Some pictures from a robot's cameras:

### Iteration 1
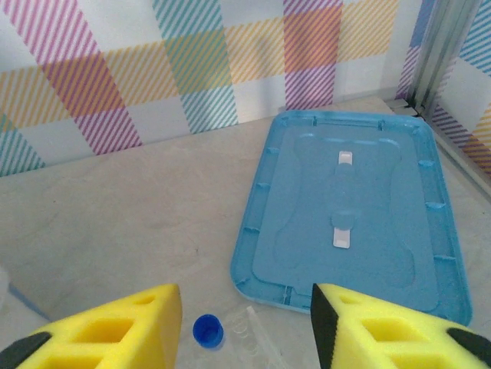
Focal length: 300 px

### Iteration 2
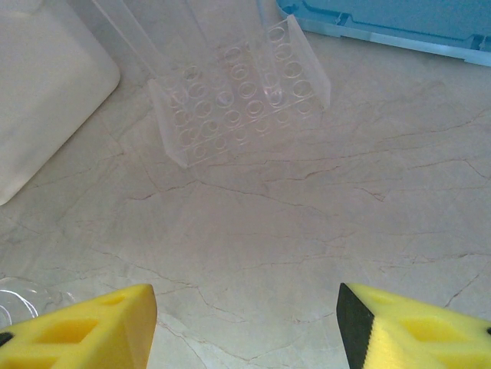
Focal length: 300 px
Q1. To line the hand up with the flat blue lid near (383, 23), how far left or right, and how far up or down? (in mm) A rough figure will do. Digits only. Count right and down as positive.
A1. [+118, -84]

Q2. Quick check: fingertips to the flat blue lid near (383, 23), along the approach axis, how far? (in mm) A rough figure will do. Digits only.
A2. 222

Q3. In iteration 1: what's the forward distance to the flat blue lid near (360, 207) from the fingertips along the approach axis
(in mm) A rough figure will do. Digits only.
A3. 268

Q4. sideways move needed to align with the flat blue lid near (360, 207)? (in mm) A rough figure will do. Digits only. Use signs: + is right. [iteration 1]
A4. +150

